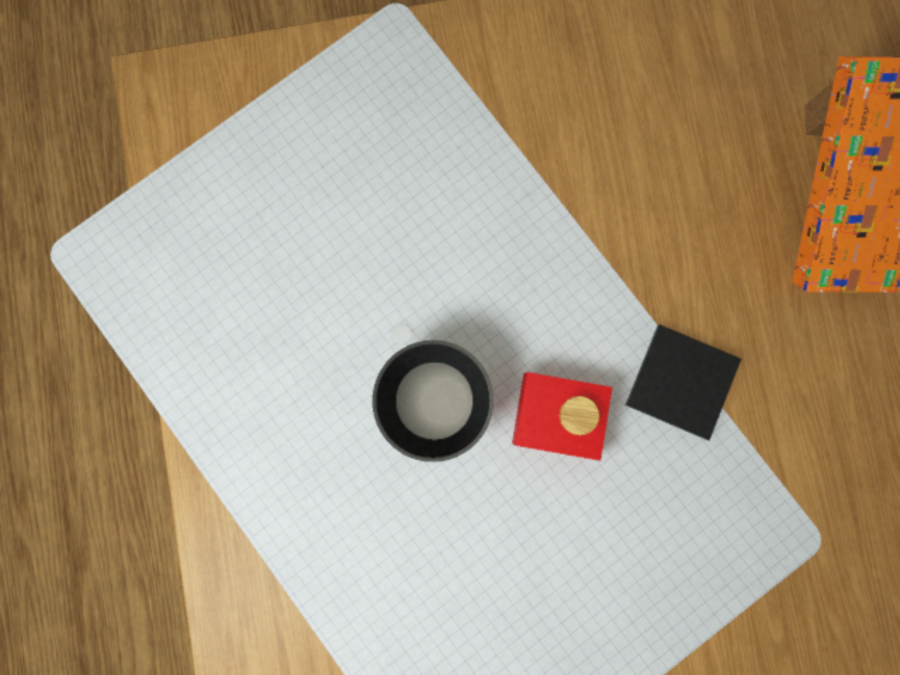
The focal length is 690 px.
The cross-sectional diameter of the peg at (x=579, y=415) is 1.4 in.
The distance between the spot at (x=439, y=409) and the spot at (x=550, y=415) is 4.2 in.
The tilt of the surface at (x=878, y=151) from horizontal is 28°.
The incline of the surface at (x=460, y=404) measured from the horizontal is 0°.
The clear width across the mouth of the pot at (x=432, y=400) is 4.0 in.
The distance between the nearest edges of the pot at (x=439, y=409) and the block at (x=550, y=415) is 1.2 in.
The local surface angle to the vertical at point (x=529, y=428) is 90°.
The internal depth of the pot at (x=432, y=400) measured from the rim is 2.2 in.
